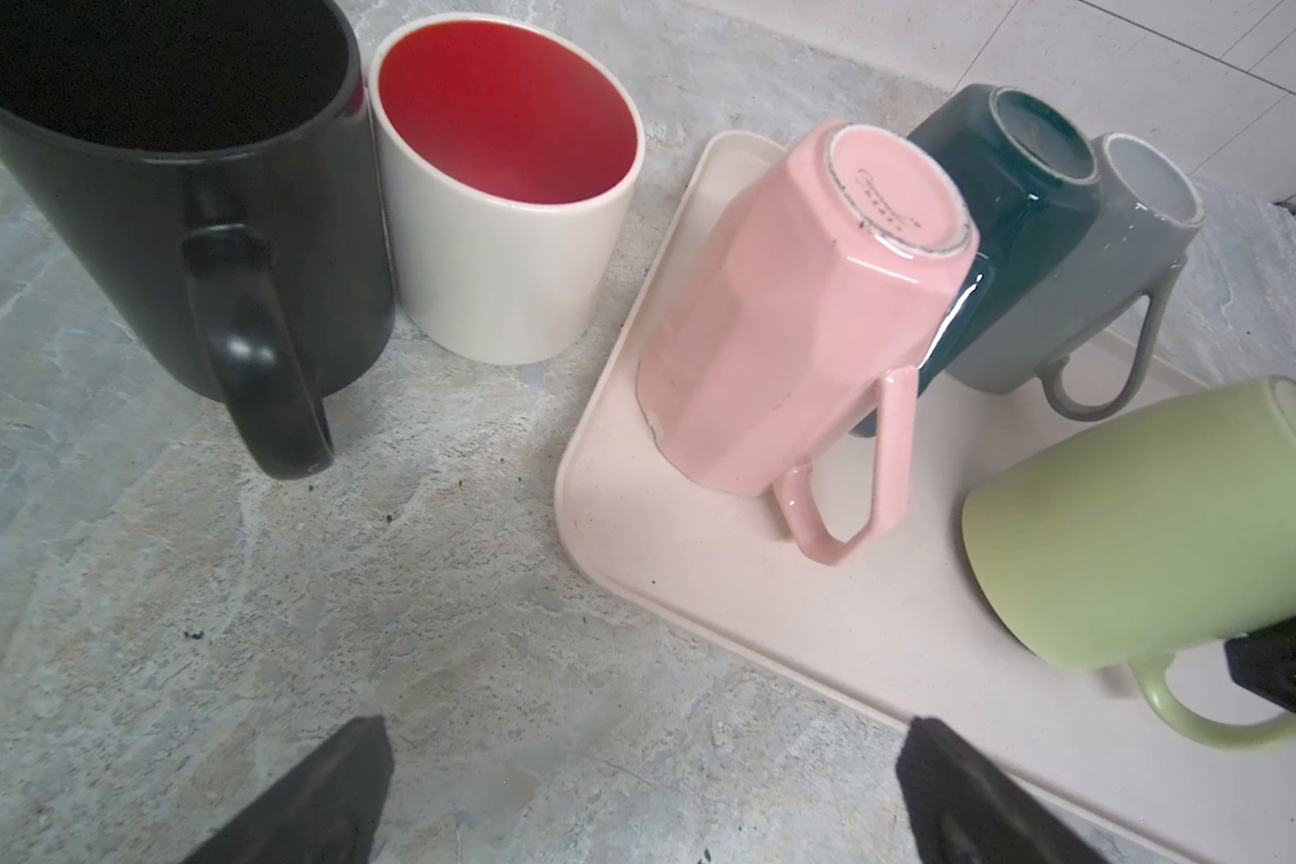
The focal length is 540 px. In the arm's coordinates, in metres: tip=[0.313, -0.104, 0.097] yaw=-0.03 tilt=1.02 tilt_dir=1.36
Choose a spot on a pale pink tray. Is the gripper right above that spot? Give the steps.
Pale pink tray: at (863, 630)
Going straight down, the gripper lands at: (556, 762)
Error right in the image ≈ 0.118 m
Error up in the image ≈ 0.042 m
Image right, in the arm's axes = (cos(yaw), sin(yaw)) = (cos(-0.03), sin(-0.03)) = (1.000, -0.030)
Image up, in the arm's axes = (-sin(yaw), cos(yaw)) = (0.030, 1.000)
Move = error right · image right + error up · image up = 0.118 · (1.000, -0.030) + 0.042 · (0.030, 1.000) = (0.119, 0.038) m
Goal = tip + move = (0.313, -0.104) + (0.119, 0.038) = (0.432, -0.066) m
Length of the move = √(0.119² + 0.038²) = 0.125 m
Lined up (within 0.02 m)? 0.125 ≥ 0.02, so no
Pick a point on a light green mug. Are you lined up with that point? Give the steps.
Light green mug: at (1176, 522)
Going straight down, the gripper lands at: (556, 762)
Error right in the image ≈ 0.184 m
Error up in the image ≈ 0.062 m
Image right, in the arm's axes = (cos(yaw), sin(yaw)) = (cos(-0.03), sin(-0.03)) = (1.000, -0.030)
Image up, in the arm's axes = (-sin(yaw), cos(yaw)) = (0.030, 1.000)
Move = error right · image right + error up · image up = 0.184 · (1.000, -0.030) + 0.062 · (0.030, 1.000) = (0.186, 0.056) m
Goal = tip + move = (0.313, -0.104) + (0.186, 0.056) = (0.499, -0.048) m
Length of the move = √(0.186² + 0.056²) = 0.194 m
Lined up (within 0.02 m)? 0.194 ≥ 0.02, so no
